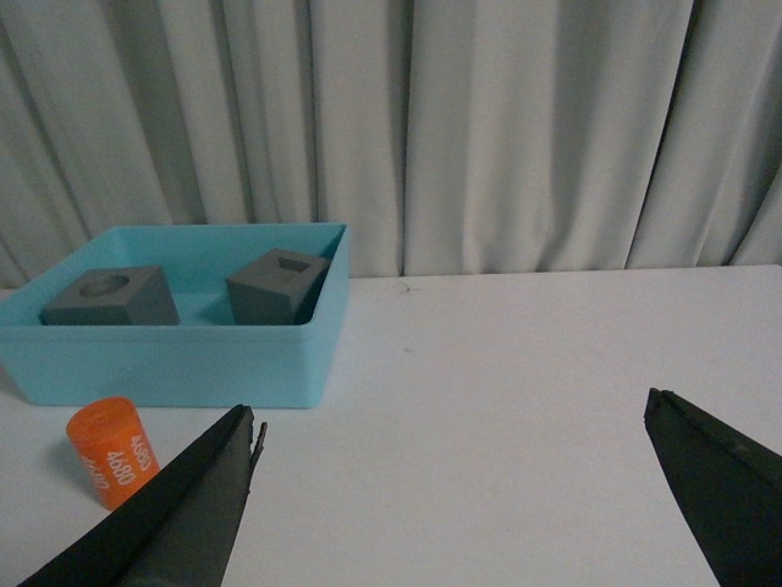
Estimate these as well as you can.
Should a hand pushing the orange cylinder @ <106, 434> toward the gripper rest on its right side, camera's view?
Answer:
no
Which way, right or left, should the orange cylinder @ <106, 434> be pushed, as seen from the camera, to bring it to the middle of the picture?
Answer:
right
